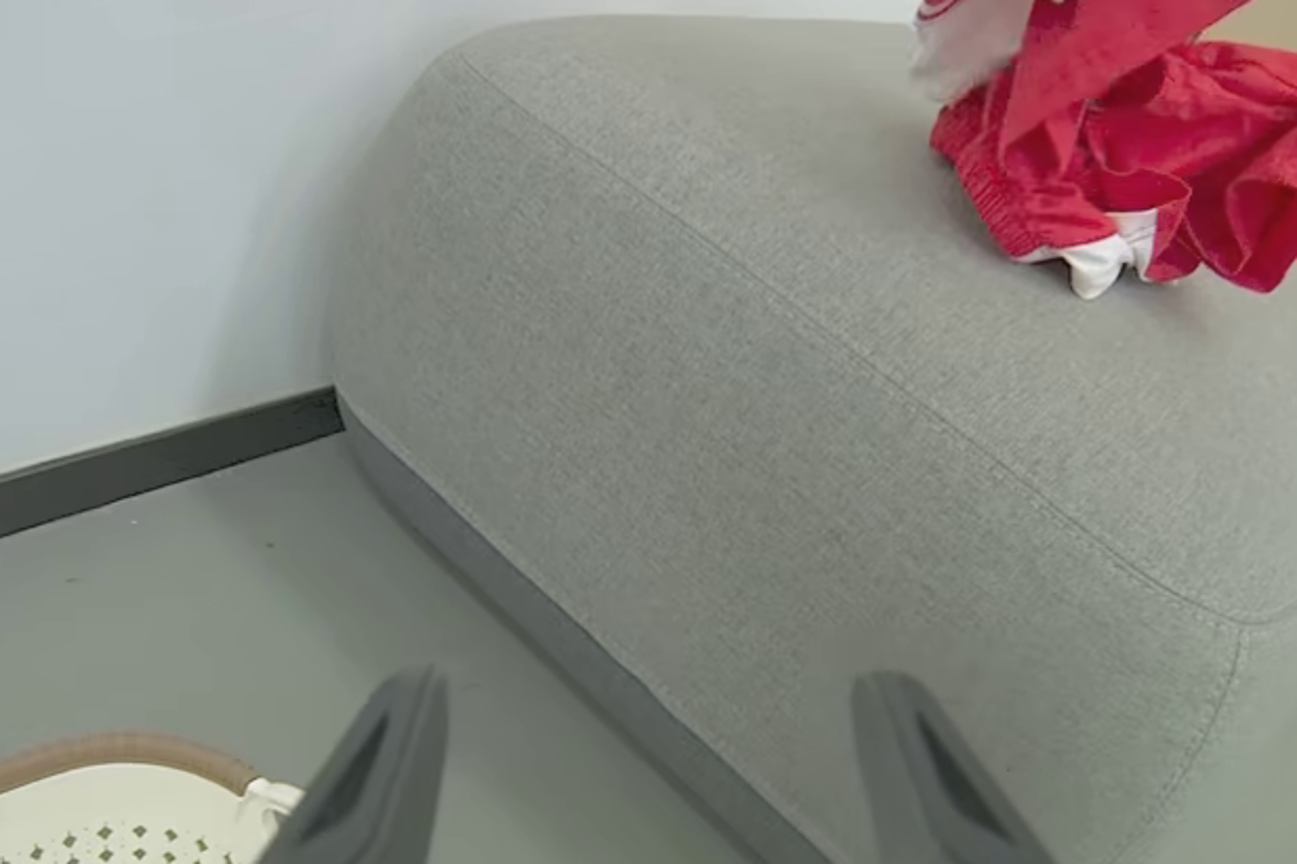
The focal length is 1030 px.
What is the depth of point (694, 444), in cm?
47.9
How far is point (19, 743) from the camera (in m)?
0.525
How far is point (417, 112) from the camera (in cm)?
54.3
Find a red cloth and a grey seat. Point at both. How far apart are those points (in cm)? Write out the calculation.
Red cloth: at (1134, 141), depth ~ 47.3 cm
Grey seat: at (778, 442), depth ~ 45.8 cm
Offset across the image ~ 22.0 cm
Depth offset = 47.3 - 45.8 = 1.5 cm
Distance = sqrt(offset across the image**2 + depth offset**2) = sqrt(22.0**2 + 1.5**2) = 22.1 cm
